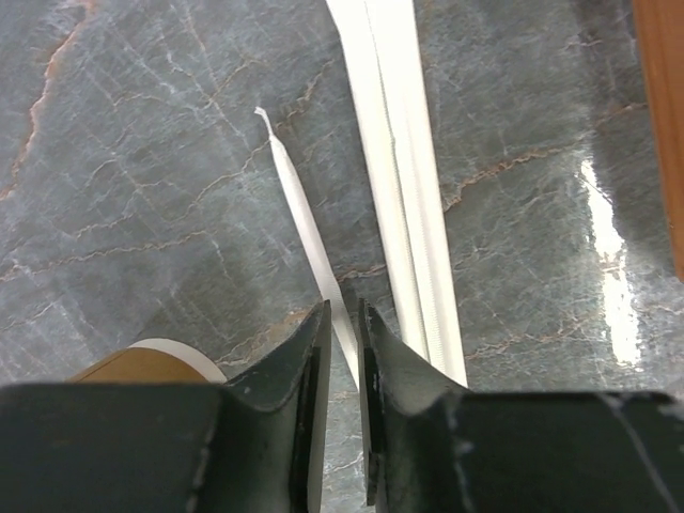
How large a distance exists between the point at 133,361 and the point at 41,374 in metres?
0.085

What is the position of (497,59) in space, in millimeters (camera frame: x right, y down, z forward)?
(44, -58, 121)

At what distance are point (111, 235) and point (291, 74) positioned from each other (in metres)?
0.098

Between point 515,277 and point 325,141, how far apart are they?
0.259 ft

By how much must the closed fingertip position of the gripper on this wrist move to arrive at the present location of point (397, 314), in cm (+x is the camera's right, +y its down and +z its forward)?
(2.0, 0.2, 0.6)

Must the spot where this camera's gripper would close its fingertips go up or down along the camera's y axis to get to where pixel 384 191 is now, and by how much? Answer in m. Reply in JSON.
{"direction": "up", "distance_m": 0.040}

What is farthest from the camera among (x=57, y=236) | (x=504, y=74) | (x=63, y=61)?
(x=57, y=236)

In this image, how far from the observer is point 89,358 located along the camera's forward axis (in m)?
0.194

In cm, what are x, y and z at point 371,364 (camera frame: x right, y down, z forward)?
(0.5, 2.3, 9.2)

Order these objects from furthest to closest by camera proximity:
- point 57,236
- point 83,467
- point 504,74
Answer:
point 57,236, point 504,74, point 83,467

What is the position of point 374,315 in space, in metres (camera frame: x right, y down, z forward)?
(0.008, 0.017, 0.125)

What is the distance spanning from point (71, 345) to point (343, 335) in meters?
0.132

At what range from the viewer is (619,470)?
0.030m

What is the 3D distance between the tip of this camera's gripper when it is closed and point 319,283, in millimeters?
15

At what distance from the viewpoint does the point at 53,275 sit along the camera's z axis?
181 mm

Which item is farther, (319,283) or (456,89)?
(319,283)

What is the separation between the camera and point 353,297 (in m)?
0.156

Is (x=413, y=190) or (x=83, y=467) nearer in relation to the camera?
(x=83, y=467)

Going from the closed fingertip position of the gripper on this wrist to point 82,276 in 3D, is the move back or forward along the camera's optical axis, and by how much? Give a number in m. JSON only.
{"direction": "forward", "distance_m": 0.029}

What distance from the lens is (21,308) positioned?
0.191 m

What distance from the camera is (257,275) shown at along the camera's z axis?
161mm

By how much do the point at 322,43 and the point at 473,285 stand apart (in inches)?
3.69

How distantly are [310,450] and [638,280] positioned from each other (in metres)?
0.121

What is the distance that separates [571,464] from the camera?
0.030m

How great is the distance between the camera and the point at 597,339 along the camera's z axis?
5.70 inches

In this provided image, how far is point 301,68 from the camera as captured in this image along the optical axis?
0.433 ft
